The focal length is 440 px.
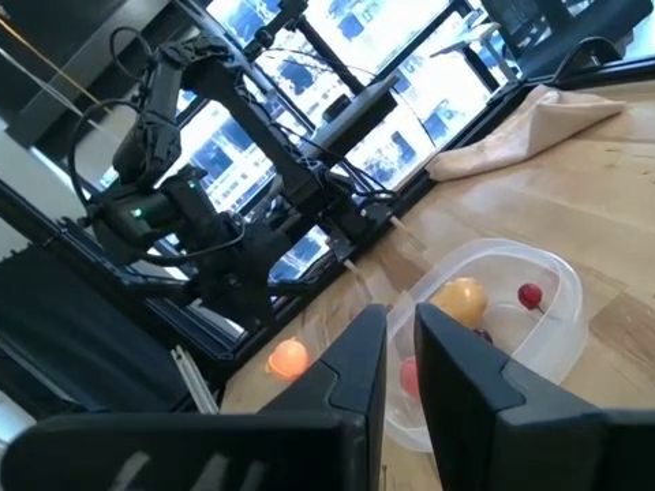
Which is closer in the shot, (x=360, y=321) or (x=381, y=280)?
(x=360, y=321)

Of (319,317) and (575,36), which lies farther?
(575,36)

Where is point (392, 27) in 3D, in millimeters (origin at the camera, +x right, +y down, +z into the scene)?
(499, -1660, 3308)

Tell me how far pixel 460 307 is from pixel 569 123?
1.052ft

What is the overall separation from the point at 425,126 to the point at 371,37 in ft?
2.564

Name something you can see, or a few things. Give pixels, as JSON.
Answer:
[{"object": "clear round tupperware", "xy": [497, 322]}]

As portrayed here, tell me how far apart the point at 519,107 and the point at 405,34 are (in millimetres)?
2924

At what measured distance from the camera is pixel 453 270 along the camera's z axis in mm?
406

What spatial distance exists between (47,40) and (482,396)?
3.648 meters

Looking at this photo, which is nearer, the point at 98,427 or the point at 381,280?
the point at 98,427

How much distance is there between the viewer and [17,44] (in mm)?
2922

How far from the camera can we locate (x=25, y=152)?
303.8 centimetres

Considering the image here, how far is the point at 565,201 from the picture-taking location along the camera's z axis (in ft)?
1.442

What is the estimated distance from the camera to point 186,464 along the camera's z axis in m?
0.036

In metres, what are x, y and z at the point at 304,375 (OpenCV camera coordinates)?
(-0.003, 0.020, 0.069)

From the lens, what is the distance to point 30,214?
69.1 centimetres

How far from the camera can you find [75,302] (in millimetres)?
2591

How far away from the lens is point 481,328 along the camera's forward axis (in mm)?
383
